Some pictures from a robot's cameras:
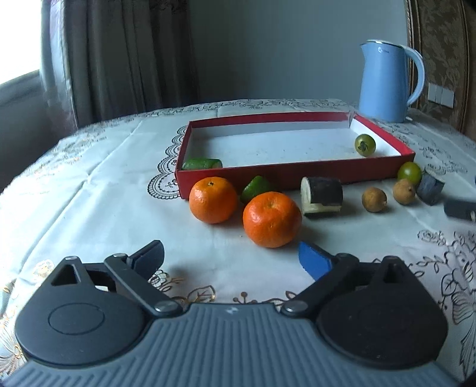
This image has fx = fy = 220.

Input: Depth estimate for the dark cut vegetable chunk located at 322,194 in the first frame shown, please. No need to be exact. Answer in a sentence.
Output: Its depth is about 7 in.
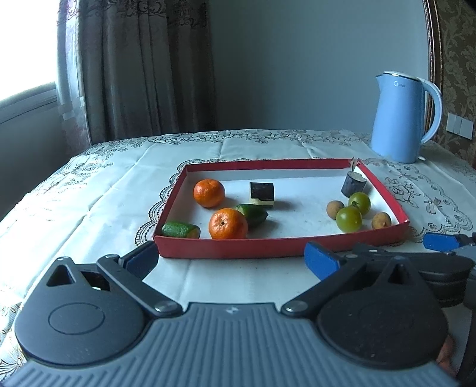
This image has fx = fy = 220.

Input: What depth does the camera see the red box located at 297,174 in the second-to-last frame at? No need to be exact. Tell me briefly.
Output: Somewhere near 8 in.
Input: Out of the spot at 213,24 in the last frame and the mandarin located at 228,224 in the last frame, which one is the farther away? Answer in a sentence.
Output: The spot at 213,24 in the last frame is more distant.
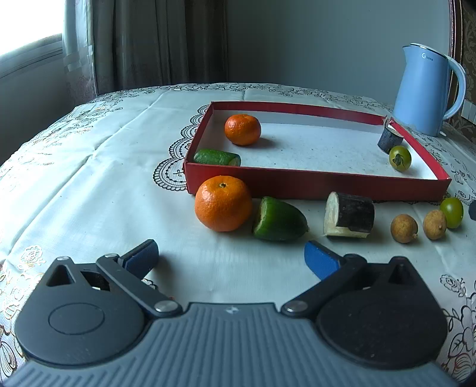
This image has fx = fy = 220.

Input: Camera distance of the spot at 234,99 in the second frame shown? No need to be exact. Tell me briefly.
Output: 49 in from the camera.
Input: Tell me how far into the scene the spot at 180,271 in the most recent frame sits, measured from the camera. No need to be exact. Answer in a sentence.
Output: Its depth is about 5 in.
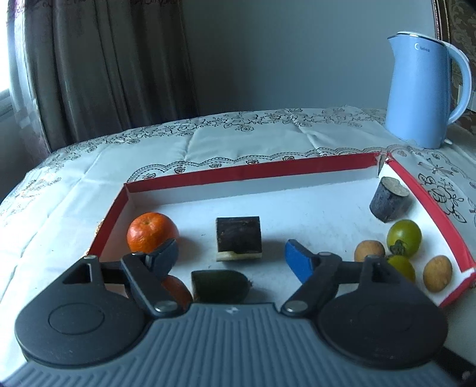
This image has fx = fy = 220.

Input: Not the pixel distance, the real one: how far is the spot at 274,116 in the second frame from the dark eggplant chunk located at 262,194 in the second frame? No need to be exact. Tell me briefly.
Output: About 41 in apart.
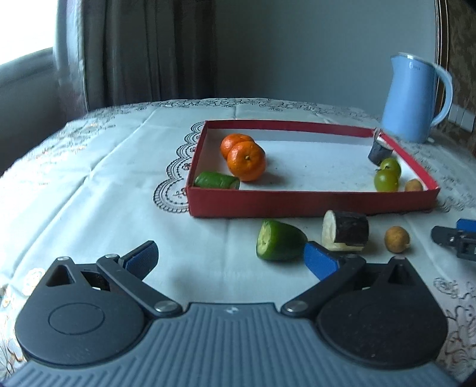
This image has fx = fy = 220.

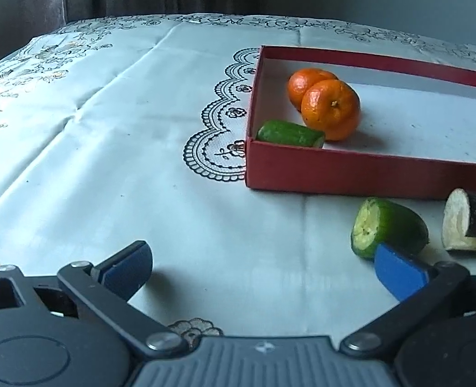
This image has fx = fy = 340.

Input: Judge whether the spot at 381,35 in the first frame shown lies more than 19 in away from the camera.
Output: Yep.
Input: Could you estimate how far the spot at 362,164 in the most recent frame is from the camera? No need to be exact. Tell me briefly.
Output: Close to 7 in.
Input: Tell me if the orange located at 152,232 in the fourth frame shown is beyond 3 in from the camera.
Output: Yep.
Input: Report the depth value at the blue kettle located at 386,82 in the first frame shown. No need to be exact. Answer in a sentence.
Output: I'd estimate 17 in.
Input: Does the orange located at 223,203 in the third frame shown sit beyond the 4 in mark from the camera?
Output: Yep.
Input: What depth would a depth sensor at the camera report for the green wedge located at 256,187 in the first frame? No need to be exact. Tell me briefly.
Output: Around 8 in.
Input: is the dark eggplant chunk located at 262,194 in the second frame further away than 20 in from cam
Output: Nope.
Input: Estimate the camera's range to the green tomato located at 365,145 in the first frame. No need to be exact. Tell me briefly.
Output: 11 in, roughly.
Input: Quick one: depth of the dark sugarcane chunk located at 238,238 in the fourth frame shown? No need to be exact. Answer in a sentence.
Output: I'd estimate 6 in.
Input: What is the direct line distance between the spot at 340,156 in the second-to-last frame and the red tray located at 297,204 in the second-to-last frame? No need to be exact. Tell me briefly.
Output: Roughly 7 in in a straight line.
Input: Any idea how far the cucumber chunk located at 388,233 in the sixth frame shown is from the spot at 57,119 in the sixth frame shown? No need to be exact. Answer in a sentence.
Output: The distance is about 11 in.
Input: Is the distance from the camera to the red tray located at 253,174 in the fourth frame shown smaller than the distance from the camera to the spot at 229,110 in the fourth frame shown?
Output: Yep.
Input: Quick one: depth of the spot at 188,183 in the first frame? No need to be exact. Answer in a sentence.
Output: Its depth is about 8 in.
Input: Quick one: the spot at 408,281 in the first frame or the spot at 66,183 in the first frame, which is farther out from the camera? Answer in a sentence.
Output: The spot at 66,183 in the first frame is further.
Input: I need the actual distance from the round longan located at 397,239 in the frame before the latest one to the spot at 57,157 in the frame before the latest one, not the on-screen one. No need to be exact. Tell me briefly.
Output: About 20 in, straight-line.
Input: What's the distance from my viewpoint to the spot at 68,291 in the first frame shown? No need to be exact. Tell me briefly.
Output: Somewhere near 2 in.
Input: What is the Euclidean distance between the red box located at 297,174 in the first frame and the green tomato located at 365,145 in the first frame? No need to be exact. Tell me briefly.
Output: About 6 in.
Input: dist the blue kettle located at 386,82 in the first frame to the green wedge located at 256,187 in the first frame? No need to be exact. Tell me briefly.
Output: Around 21 in, point to point.
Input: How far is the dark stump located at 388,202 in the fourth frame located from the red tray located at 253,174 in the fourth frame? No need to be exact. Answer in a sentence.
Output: I'd say 6 in.
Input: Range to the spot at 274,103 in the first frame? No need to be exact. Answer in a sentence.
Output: It's 23 in away.
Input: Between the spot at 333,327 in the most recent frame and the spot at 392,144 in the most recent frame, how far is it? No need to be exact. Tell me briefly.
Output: Roughly 6 in.
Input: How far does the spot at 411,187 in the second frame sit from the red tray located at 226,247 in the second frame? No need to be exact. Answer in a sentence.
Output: It comes to 15 in.
